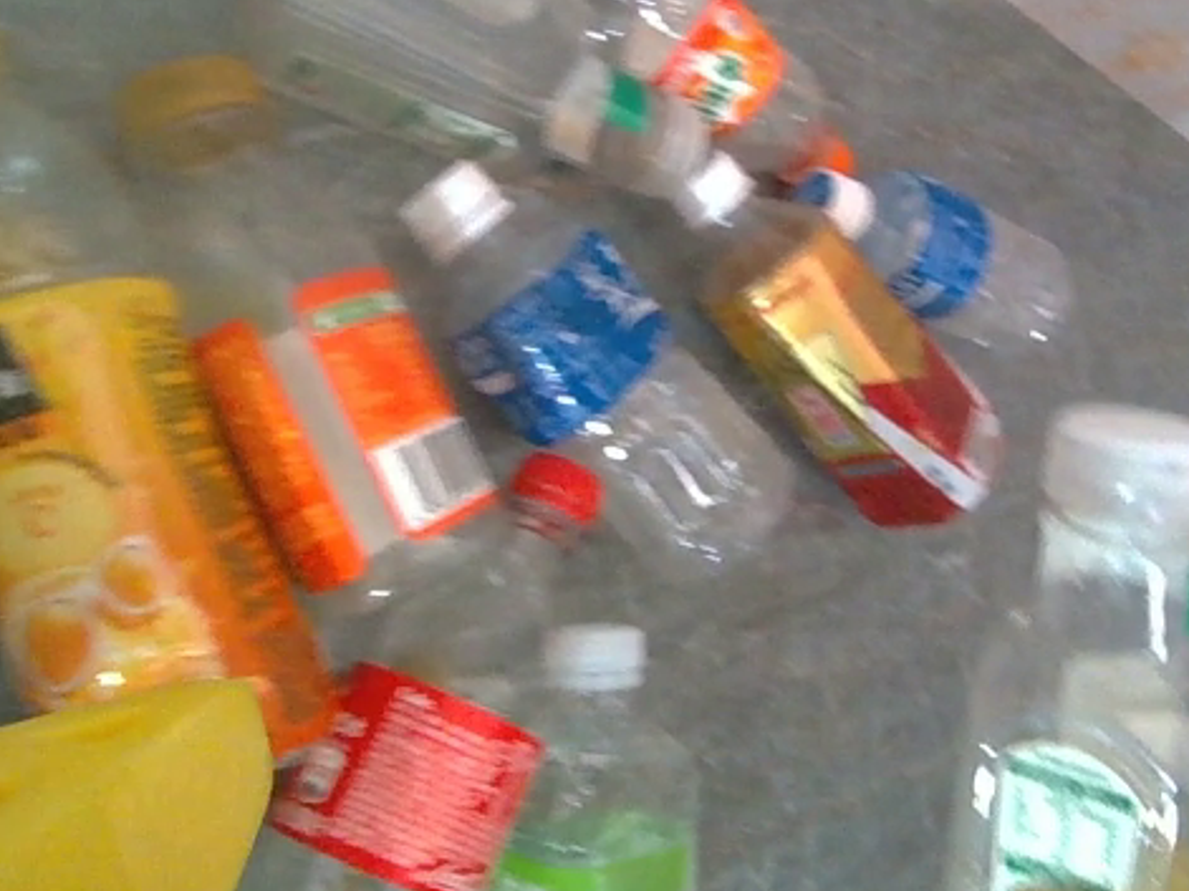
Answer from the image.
To place the white cap at 586,654 at the white-capped bottle at 990,283, which direction across the image would it travel, left or right?
a: left
b: right
=> b
In the image, is the white-capped bottle at 990,283 up or down from the orange juice bottle at 127,566?
a: down
b: up
=> b
If the white cap at 586,654 were picked up and set down at the orange juice bottle at 127,566, which way would it have moved across the image: left or right?
a: right
b: left
=> b
Looking at the gripper camera image, is the white cap at 586,654 wider than 46 mm?
a: Yes
b: No
=> b
If the robot picked up the white-capped bottle at 990,283 and set it down at the white cap at 586,654, would the object move farther from the camera or closer to the camera?
a: farther
b: closer
=> b
In the image, should the white-capped bottle at 990,283 move up or down to reach the white cap at 586,654?
a: up
b: down
=> b
The white-capped bottle at 990,283 is the goal; which way does the orange juice bottle at 127,566 move relative to the camera: farther or closer?
a: farther
b: closer
=> a
